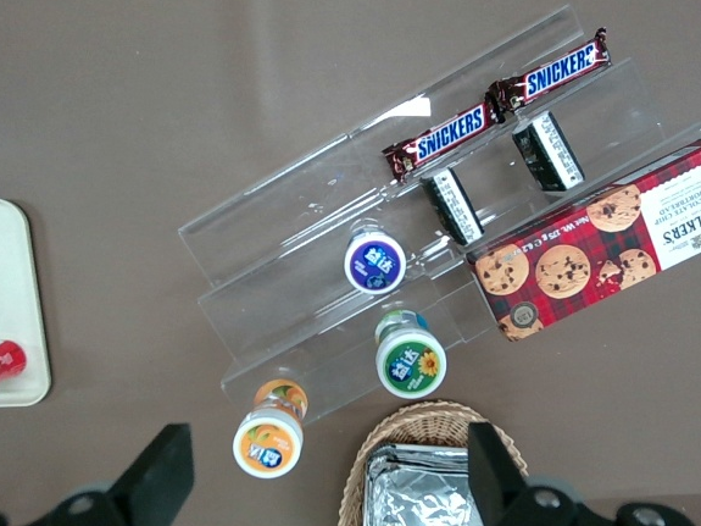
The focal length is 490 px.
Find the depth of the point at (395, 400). 62 centimetres
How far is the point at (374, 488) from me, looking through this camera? 56 centimetres
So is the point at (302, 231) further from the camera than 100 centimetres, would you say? No
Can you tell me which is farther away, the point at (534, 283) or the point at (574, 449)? The point at (574, 449)
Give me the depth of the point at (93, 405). 62 centimetres
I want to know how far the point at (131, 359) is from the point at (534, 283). 48 centimetres
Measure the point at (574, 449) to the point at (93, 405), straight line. 62 centimetres
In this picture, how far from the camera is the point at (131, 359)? 61 centimetres
